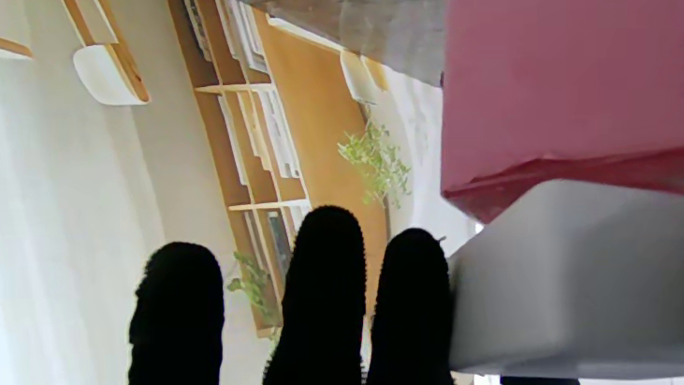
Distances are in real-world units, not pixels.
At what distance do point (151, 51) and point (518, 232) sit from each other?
0.44 m

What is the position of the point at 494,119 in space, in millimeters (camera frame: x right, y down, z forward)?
(33, -16, 109)

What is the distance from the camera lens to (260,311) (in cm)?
44.3

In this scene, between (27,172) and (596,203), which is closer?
(596,203)

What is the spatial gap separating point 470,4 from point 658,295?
0.08 m

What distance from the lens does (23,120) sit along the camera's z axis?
35.7 cm

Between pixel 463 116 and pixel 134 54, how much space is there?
1.295 ft

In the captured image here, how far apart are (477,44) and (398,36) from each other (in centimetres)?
58.9

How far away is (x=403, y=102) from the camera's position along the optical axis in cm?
81.4

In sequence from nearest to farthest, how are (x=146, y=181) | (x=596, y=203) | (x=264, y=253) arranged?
1. (x=596, y=203)
2. (x=146, y=181)
3. (x=264, y=253)

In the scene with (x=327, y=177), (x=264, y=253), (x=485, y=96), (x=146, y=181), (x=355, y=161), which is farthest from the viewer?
(x=355, y=161)

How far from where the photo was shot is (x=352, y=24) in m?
0.65

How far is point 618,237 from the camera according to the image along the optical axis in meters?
0.07

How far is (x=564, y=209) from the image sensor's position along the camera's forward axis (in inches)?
2.80

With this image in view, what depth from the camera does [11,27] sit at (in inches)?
14.80

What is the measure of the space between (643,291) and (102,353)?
343mm

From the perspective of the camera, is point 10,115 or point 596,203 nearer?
point 596,203

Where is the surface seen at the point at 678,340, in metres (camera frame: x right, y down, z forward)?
(0.046, 0.020, 0.063)

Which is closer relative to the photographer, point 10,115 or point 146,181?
point 10,115

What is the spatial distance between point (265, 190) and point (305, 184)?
0.06 meters

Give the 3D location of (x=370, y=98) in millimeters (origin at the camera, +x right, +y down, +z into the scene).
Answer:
(42, -129, 735)

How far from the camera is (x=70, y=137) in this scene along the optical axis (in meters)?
0.38

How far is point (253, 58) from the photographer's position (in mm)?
564
